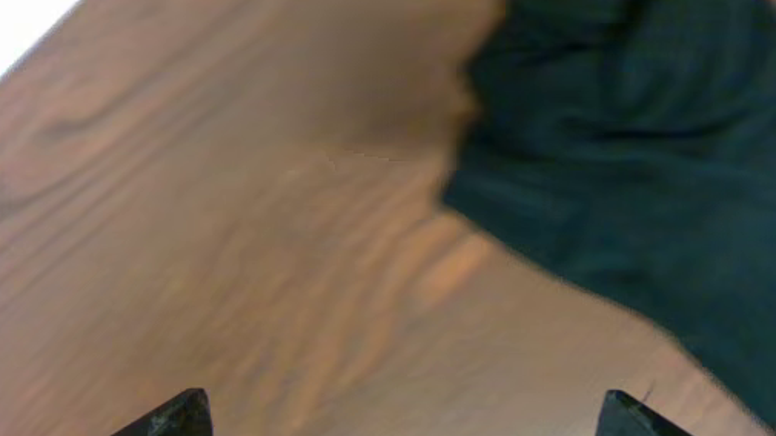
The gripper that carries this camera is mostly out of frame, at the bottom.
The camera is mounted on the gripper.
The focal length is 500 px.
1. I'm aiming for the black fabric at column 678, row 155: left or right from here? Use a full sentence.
The lateral correction needed for the black fabric at column 678, row 155 is to the right.
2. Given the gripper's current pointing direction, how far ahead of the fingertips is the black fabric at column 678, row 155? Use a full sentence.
In the pointing direction, the distance still to close between the jaws and the black fabric at column 678, row 155 is 19.4 centimeters.
